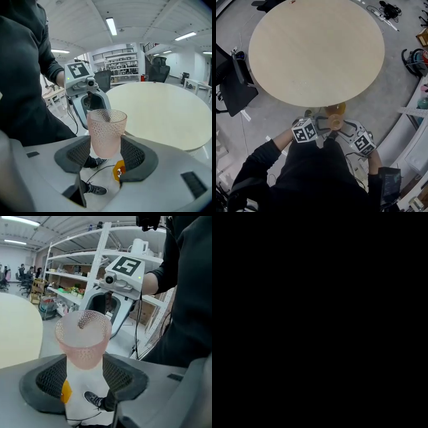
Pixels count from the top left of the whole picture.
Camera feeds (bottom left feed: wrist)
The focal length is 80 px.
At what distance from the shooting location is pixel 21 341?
0.146 m

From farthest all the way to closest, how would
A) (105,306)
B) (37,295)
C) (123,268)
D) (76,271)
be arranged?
(37,295)
(76,271)
(105,306)
(123,268)

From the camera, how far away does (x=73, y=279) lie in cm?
201.2

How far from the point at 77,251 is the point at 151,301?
2.444m

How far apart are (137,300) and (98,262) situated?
1.176m

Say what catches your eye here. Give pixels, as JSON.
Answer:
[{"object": "cup", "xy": [83, 339]}]

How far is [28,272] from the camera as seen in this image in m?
2.009

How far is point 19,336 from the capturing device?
0.498 ft

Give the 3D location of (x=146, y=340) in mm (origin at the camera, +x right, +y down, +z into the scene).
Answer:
(462, 206, 884)

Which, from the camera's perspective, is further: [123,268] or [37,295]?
[37,295]

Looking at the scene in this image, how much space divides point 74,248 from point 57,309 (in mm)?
1870

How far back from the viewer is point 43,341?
3.011 feet

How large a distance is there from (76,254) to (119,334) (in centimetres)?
174.0

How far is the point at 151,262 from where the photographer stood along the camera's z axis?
0.747m

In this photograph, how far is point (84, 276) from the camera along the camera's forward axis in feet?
3.953

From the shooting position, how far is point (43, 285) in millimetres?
1733

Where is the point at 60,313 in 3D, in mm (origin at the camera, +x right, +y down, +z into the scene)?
(-975, -177, 1536)

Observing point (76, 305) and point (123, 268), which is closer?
point (123, 268)
